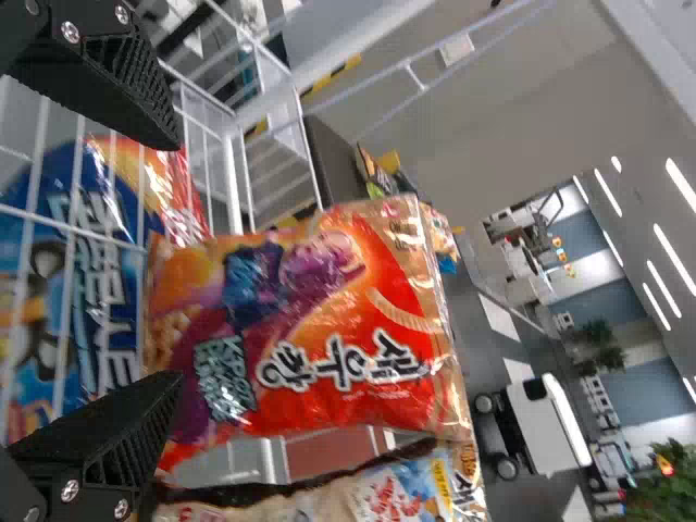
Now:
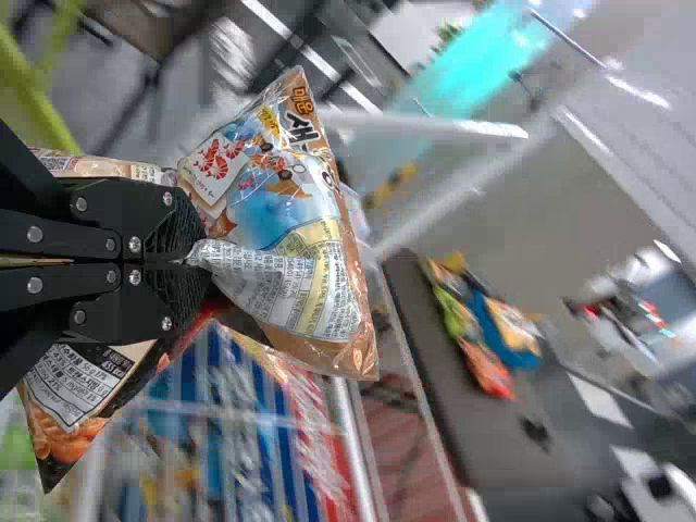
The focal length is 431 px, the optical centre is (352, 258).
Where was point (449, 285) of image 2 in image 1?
[382, 183]
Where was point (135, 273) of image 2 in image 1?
moved
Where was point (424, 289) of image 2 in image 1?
[356, 182]
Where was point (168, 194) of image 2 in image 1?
moved
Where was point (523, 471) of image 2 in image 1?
hidden
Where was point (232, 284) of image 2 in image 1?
moved
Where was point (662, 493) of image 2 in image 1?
[536, 396]
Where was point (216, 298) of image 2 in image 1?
moved
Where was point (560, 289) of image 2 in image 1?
[486, 205]
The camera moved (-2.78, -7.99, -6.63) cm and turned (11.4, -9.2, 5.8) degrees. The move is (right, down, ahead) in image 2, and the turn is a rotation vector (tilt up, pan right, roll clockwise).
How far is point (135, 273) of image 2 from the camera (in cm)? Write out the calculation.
In image 1: it moved, so can't triangulate
Depth ≈ 12.4 cm
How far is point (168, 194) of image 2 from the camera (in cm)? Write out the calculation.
In image 1: it moved, so can't triangulate
Depth ≈ 13.7 cm
